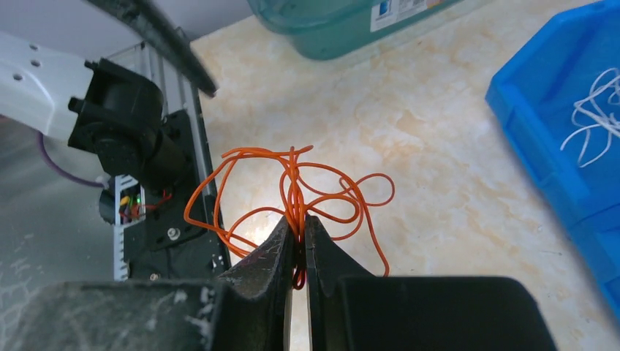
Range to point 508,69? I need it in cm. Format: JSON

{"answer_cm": 29.3}

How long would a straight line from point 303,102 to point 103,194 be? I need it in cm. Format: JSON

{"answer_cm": 29.2}

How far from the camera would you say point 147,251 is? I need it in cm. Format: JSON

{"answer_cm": 35.9}

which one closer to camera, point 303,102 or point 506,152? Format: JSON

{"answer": "point 506,152"}

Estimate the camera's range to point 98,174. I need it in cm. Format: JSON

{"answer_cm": 43.7}

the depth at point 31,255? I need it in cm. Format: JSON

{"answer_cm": 39.3}

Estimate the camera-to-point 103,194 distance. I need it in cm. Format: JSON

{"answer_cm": 41.6}

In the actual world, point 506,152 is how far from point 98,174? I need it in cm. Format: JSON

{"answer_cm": 51.3}

